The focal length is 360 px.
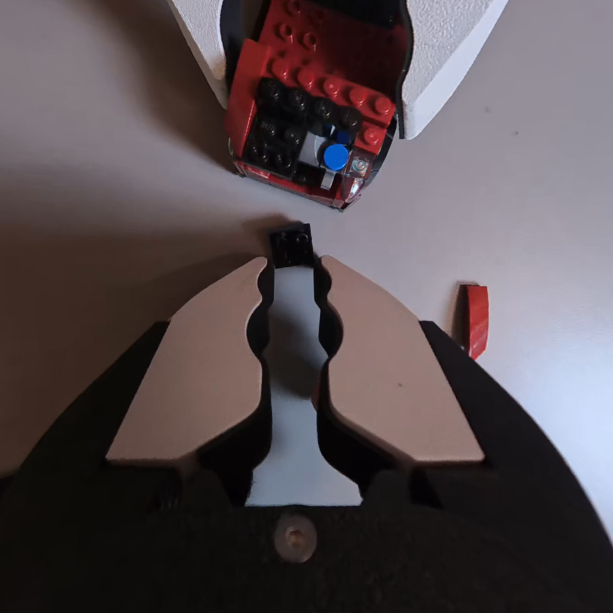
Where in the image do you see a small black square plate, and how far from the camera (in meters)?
(290,245), 0.139 meters

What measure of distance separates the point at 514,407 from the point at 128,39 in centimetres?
17.7

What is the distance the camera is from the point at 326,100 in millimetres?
102

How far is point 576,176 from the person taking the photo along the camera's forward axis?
14.3 centimetres

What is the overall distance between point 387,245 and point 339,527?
0.368ft

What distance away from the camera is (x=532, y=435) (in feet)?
0.23

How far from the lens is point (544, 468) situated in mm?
65

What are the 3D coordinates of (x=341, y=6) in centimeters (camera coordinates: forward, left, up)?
(10.9, -1.1, 9.6)

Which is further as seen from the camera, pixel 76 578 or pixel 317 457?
pixel 317 457

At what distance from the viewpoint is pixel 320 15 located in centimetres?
10.9

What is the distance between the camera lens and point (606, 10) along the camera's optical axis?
0.14m

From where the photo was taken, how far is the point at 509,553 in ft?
0.17

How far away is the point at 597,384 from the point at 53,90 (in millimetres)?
249

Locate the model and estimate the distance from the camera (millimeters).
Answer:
(312,95), 103 millimeters

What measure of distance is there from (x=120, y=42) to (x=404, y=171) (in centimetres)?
12.3

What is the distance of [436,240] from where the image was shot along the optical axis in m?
0.15

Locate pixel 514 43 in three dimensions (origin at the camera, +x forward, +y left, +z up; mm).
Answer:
(136, -80, 103)
